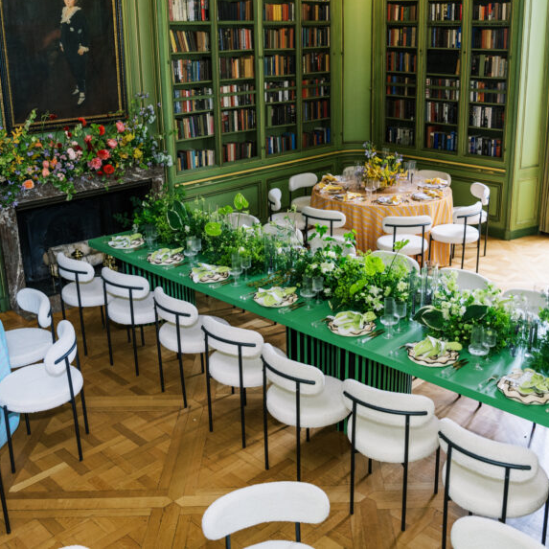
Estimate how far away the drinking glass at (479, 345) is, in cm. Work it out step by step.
Edge pixels: (483, 327), (474, 368)
Physical size ≈ 24.1 cm
Apparent size = sqrt((483 - 474)^2 + (368 - 327)^2) = 42 px
Focal length ≈ 700 px
Distance from the camera = focal length * physical size / apparent size = 700 * 24.1 / 42 = 401.7 cm
